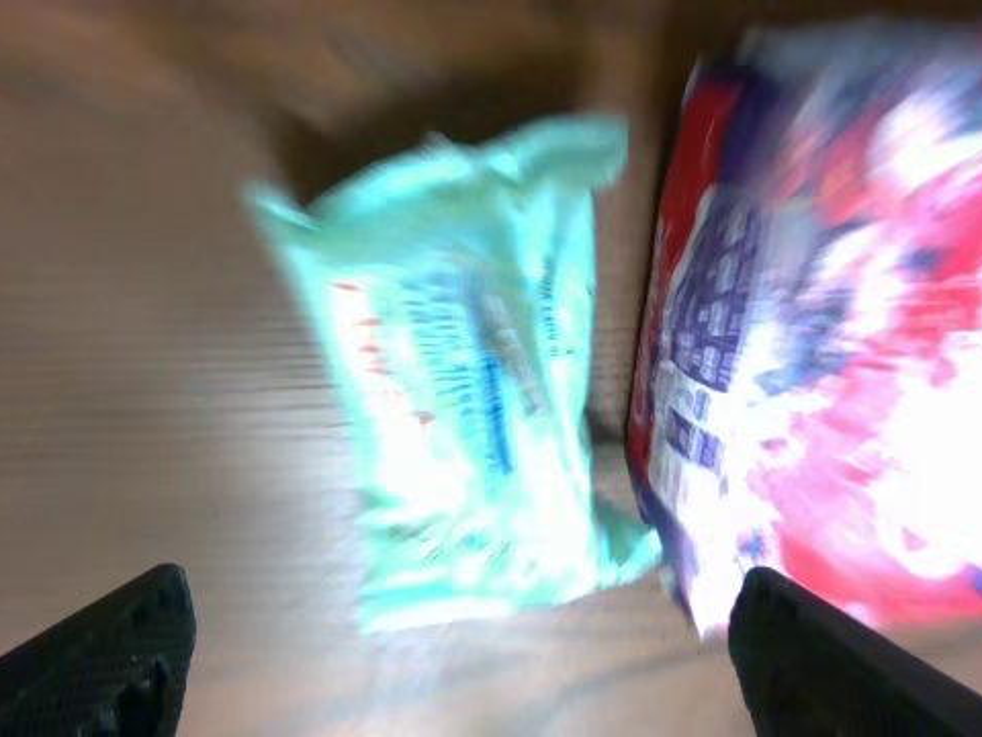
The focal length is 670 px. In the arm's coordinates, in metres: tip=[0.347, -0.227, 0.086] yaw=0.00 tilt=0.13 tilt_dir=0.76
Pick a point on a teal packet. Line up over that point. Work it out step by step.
Teal packet: at (463, 389)
Where the gripper would land: (427, 423)
Offset right in the image ≈ 0.008 m
Offset up in the image ≈ 0.009 m
Image right, in the arm's axes = (cos(yaw), sin(yaw)) = (cos(0.00), sin(0.00)) = (1.000, 0.000)
Image up, in the arm's axes = (-sin(yaw), cos(yaw)) = (0.000, 1.000)
Move = offset right * image right + offset up * image up = 0.008 * (1.000, 0.000) + 0.009 * (0.000, 1.000) = (0.008, 0.009) m
Goal = tip + move = (0.347, -0.227) + (0.008, 0.009) = (0.355, -0.218) m
Length of the move = sqrt(0.008^2 + 0.009^2) = 0.012 m
Already lined up (within 0.02 m)? 0.012 < 0.02, so yes
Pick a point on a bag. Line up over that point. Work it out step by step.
Bag: at (882, 349)
Where the gripper would land: (427, 423)
Offset right in the image ≈ 0.083 m
Offset up in the image ≈ 0.026 m
Image right, in the arm's axes = (cos(yaw), sin(yaw)) = (cos(0.00), sin(0.00)) = (1.000, 0.000)
Image up, in the arm's axes = (-sin(yaw), cos(yaw)) = (0.000, 1.000)
Move = offset right * image right + offset up * image up = 0.083 * (1.000, 0.000) + 0.026 * (0.000, 1.000) = (0.083, 0.026) m
Goal = tip + move = (0.347, -0.227) + (0.083, 0.026) = (0.430, -0.201) m
Length of the move = sqrt(0.083^2 + 0.026^2) = 0.087 m
Already lined up (within 0.02 m)? 0.087 >= 0.02, so no
